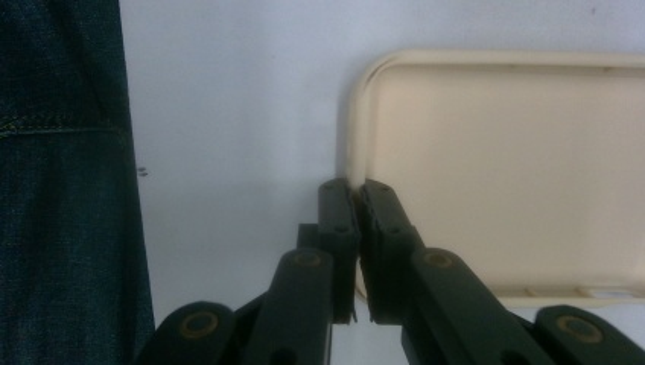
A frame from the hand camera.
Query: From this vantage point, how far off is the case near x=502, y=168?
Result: 11.0 centimeters
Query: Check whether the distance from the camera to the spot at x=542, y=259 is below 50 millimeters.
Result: no
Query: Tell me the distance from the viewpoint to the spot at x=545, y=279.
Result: 11.3 centimeters
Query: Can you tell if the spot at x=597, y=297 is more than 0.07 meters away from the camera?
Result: yes
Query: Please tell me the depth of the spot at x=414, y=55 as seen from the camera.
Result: 9.9 centimeters
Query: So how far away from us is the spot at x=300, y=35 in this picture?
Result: 9.7 centimeters
